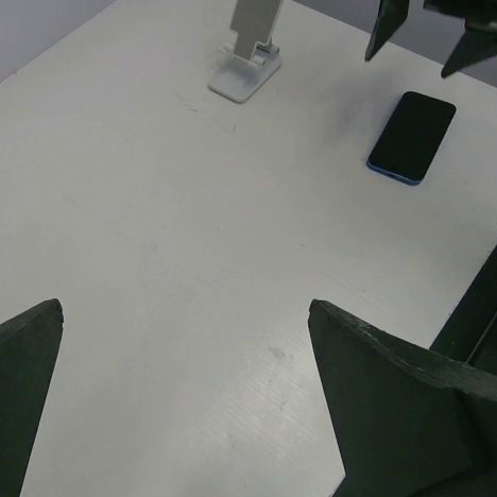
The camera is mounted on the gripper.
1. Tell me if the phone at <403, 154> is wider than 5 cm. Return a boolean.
true
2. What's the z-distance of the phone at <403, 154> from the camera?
523 mm
